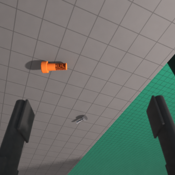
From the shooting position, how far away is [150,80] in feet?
1.03

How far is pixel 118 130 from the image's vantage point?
1.78 meters

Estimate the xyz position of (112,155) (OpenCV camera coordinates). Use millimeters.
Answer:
(314, 870, 2183)

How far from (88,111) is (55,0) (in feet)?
0.74

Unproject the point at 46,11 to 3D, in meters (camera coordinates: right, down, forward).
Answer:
(-0.053, -0.099, 0.227)

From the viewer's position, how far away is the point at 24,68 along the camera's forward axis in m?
0.29

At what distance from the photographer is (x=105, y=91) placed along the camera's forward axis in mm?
330

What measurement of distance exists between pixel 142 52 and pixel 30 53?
0.18 m

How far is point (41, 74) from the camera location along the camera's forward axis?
0.983 ft

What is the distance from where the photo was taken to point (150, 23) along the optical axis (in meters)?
0.24

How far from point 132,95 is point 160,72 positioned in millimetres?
1022

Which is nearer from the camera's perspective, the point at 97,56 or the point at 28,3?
the point at 28,3

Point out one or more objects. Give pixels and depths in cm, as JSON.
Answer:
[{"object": "bolt", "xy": [52, 66], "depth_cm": 27.1}]

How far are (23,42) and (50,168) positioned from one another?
1.520ft

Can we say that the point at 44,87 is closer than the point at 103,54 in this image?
No

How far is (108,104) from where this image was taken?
0.36m

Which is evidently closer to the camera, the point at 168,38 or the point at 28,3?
the point at 28,3

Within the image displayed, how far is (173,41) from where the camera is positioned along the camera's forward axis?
259 millimetres
